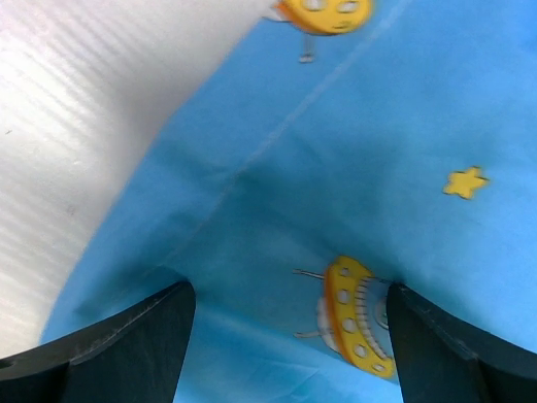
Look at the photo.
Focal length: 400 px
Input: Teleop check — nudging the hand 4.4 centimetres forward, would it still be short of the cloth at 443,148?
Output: nope
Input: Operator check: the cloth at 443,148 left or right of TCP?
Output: right
